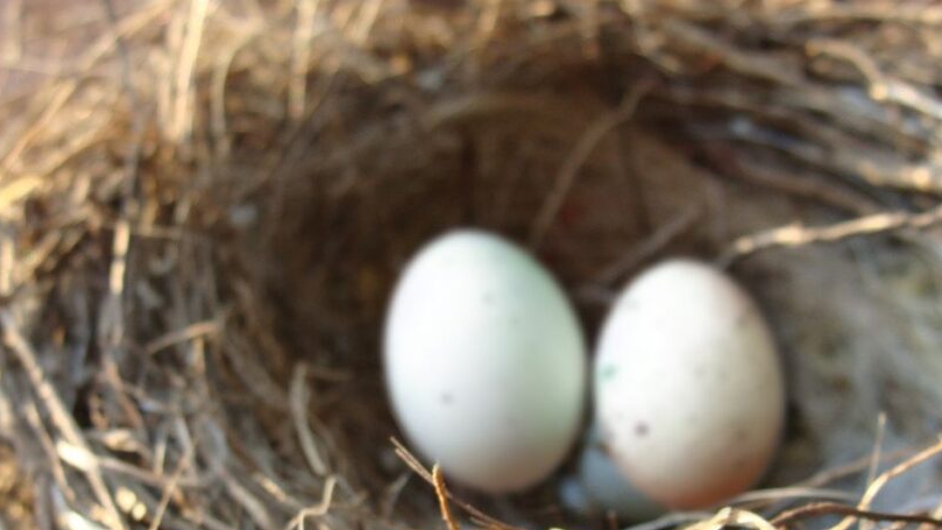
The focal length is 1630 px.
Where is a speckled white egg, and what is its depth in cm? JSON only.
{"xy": [483, 362], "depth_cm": 11.1}
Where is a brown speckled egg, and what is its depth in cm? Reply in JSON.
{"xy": [688, 386], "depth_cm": 11.1}
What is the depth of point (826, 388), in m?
0.124
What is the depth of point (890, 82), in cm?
11.7
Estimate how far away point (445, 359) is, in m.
0.112
